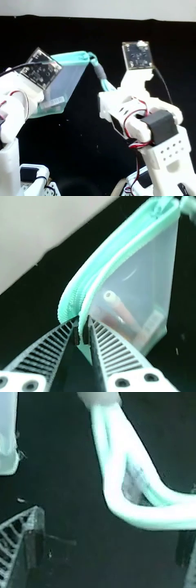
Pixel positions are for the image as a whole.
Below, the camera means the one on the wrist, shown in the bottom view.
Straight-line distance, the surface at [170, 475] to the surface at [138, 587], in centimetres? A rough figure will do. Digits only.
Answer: 9
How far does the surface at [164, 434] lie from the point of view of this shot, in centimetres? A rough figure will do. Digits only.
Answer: 32
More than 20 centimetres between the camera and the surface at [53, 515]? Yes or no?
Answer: Yes
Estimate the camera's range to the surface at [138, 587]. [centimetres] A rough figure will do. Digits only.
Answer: 30
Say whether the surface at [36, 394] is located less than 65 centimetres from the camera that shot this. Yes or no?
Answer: Yes
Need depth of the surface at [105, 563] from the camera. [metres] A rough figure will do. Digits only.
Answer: 0.31
